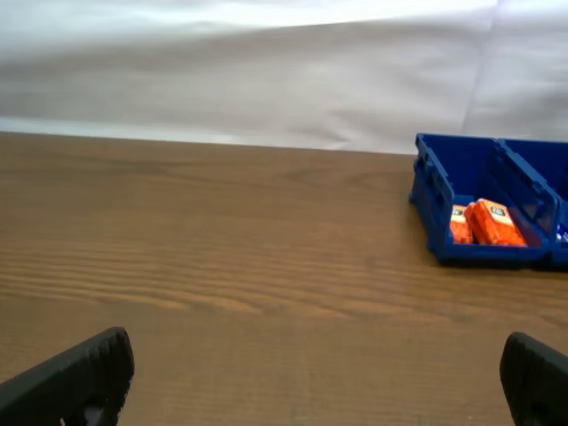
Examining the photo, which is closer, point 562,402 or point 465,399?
point 562,402

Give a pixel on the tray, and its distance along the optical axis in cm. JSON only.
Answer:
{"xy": [441, 225], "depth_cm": 36.2}

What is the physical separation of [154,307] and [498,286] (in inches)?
12.20

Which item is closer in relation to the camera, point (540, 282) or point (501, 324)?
point (501, 324)

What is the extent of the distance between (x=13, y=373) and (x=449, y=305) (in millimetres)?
337

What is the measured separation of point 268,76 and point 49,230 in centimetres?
33.8

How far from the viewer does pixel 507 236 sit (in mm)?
354

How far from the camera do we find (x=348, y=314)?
320 millimetres

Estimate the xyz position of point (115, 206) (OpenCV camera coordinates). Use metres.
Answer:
(-0.196, -0.007, 0.460)

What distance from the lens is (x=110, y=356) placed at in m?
0.09

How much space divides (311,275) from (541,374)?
11.48 inches

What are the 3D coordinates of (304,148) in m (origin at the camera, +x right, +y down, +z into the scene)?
(0.034, -0.102, 0.605)

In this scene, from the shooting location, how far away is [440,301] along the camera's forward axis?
332 mm

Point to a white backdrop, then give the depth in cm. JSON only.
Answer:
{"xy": [234, 71], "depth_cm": 55.6}

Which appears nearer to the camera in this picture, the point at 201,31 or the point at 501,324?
the point at 501,324

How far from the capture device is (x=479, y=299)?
332 mm

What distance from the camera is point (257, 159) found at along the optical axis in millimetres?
573

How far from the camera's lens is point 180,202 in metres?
0.47

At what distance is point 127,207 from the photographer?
1.500 feet
